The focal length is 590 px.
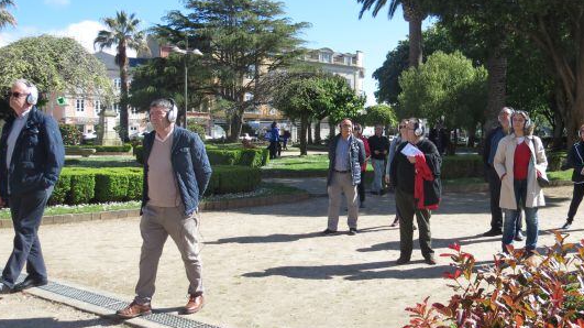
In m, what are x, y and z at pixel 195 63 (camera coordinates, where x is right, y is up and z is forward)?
(-6.51, 6.83, 40.91)

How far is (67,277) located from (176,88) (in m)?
36.1

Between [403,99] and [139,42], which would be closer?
[403,99]

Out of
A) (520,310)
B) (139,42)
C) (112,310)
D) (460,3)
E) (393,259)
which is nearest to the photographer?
(520,310)

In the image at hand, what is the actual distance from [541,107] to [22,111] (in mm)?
50669

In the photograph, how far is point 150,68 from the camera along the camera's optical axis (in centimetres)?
4195

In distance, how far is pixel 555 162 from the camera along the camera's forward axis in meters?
20.1

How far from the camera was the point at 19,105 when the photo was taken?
5.79 m

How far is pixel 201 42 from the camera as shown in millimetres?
42460

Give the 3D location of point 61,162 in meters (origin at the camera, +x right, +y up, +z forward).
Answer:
(-2.21, 0.02, 5.93)

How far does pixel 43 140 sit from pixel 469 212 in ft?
27.1

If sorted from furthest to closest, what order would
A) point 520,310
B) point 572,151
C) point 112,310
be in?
point 572,151 → point 112,310 → point 520,310

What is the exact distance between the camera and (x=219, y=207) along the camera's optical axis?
12279 millimetres

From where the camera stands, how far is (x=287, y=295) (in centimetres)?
572

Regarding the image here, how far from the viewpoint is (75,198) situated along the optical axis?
11644 mm

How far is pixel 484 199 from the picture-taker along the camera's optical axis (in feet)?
45.3

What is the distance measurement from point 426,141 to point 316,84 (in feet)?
97.1

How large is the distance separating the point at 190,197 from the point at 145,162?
0.52 metres

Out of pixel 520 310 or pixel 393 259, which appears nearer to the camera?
pixel 520 310

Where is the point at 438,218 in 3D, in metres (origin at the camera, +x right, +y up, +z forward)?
(2.70, -1.00, 10.78)

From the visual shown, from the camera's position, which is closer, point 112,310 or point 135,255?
point 112,310

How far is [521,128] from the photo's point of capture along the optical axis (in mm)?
7047

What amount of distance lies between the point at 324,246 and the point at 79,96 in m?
22.6
